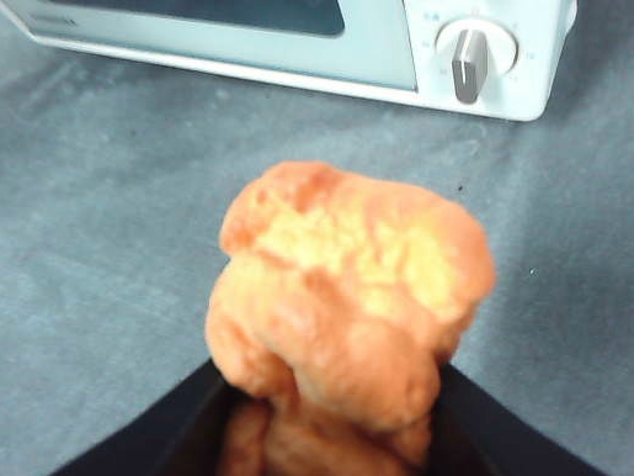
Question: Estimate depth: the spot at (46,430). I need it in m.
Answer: 0.319 metres

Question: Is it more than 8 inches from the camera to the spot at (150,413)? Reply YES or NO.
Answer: NO

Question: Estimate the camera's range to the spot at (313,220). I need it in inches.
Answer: 3.8 inches

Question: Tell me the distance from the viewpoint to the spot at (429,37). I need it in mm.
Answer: 254 millimetres

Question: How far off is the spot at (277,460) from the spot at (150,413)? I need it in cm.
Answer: 2.2 centimetres

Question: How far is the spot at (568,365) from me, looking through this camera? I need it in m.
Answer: 0.263 metres

